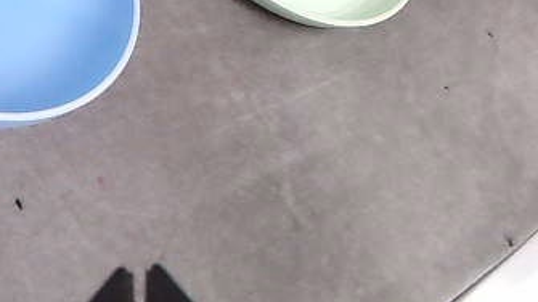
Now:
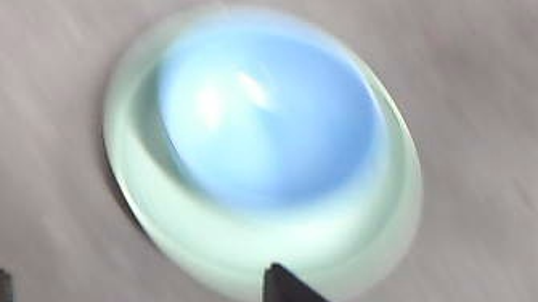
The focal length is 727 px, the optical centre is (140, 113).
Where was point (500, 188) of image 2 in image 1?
[474, 21]
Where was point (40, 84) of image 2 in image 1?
out of view
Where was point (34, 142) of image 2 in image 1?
out of view
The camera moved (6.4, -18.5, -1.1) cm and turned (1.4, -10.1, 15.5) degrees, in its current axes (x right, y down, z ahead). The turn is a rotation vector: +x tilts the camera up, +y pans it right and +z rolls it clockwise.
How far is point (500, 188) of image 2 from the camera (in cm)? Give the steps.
In image 1: (474, 21)
Lens distortion: small
Corrected for the turn = (474, 21) rotated by (-1.4, 10.1, -15.5) degrees = (601, -82)
Parallax in y = -82 - 188 = -270 px
Pixels from centre = -82 - 113 = -195 px
Depth = (focal length * move down - pixels from centre * move ahead) / parallax = (727 * (-18.5) - (-195) * (-1.1)) / (-270) = (-13449.5 - 214.5) / (-270) = -13664 / (-270) = 50.6 cm
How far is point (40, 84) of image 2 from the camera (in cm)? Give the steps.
In image 1: out of view, so can't triangulate
Depth ~ 48.6 cm
